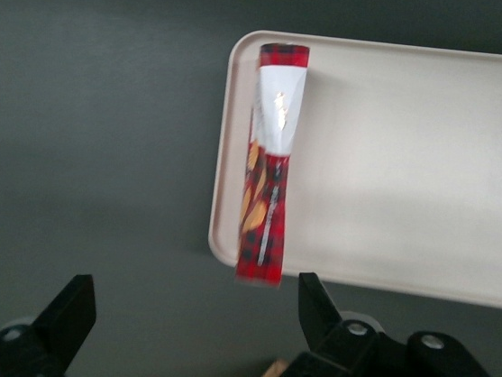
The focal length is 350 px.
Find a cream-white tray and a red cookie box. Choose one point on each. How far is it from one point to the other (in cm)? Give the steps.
Cream-white tray: pixel (397, 170), depth ≈ 38.2 cm
Red cookie box: pixel (271, 188), depth ≈ 29.8 cm
Offset in the image plane ≈ 15.2 cm
Depth offset = 38.2 - 29.8 = 8.4 cm
Distance = √(offset in the image plane² + depth offset²) = √(15.2² + 8.4²) = 17.4 cm
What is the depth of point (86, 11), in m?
0.400
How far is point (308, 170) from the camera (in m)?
0.393
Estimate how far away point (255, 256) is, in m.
0.306
